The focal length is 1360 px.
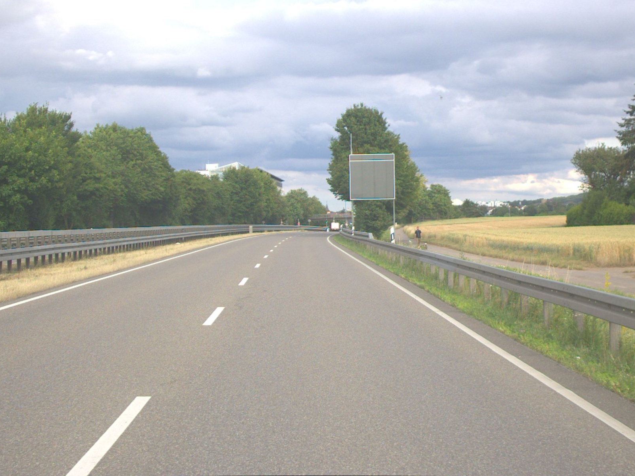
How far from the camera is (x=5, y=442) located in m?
9.27

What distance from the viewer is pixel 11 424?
10.1 meters

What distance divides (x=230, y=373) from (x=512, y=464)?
5.49 m

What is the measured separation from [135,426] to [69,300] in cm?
1511

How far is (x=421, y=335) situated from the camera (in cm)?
1816

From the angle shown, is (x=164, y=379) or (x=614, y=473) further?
(x=164, y=379)

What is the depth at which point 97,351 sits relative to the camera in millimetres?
15655

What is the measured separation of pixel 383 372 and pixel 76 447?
198 inches

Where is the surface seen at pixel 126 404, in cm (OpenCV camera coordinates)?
(-158, 137, 1125)

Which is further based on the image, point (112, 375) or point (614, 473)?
point (112, 375)

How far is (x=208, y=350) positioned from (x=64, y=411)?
5181 mm

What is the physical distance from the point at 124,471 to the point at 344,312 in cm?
1420

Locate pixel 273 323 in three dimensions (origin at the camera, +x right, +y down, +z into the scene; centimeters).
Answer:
(-66, 126, 2018)

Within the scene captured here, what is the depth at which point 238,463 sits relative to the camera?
8.58 m

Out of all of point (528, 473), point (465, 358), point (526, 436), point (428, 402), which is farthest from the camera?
point (465, 358)

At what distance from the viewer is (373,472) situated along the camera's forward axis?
8.28 metres

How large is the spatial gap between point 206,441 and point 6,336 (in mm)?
8666

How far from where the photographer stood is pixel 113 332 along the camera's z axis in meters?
18.4

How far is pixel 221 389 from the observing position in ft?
40.4

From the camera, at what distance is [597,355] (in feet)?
50.9

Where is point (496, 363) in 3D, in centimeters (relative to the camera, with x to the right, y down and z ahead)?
(192, 134, 1461)

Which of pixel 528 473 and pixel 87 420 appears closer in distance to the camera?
pixel 528 473

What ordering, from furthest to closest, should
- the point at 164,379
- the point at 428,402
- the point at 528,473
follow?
the point at 164,379, the point at 428,402, the point at 528,473
